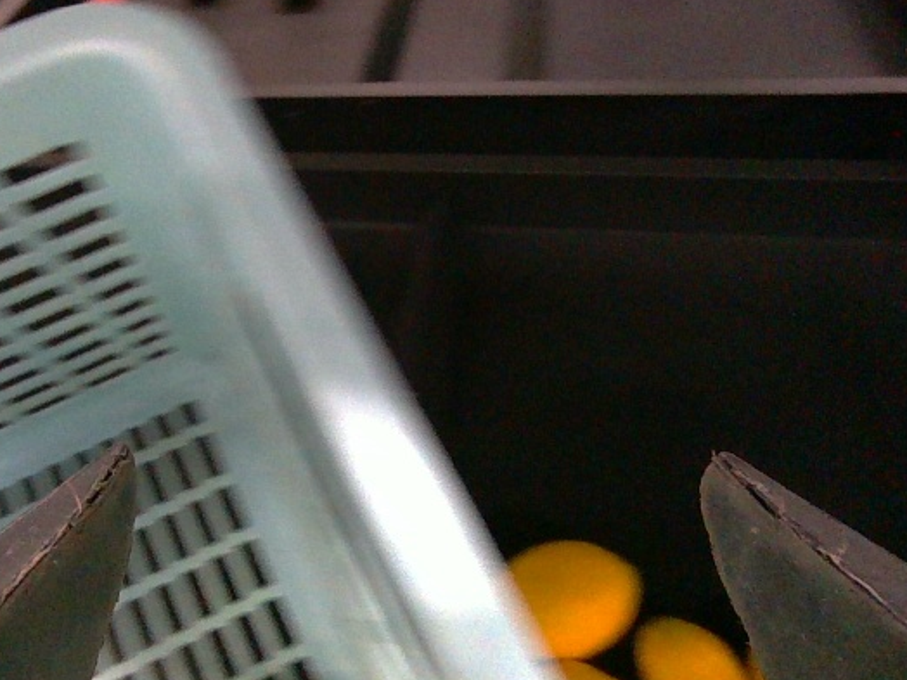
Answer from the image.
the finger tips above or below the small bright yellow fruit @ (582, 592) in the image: Above.
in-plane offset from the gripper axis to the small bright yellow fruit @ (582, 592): Right by 0.122 m; down by 0.274 m.
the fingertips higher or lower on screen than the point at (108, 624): Higher.
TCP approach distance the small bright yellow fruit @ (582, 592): 0.196 m.
